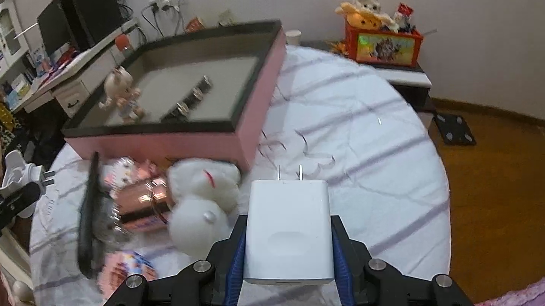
more distant of the pink box @ 254,117 / the white plush toy @ 201,208: pink box
the black brush @ 90,208 camera depth (m): 0.151
grip width for the white wall charger @ 290,230 (m): 0.038
viewer distance to the red toy box @ 383,45 (m): 0.830
lens-to-white wall charger @ 290,230 distance (m): 0.101
depth at the pink-gold bottle @ 144,204 (m): 0.156
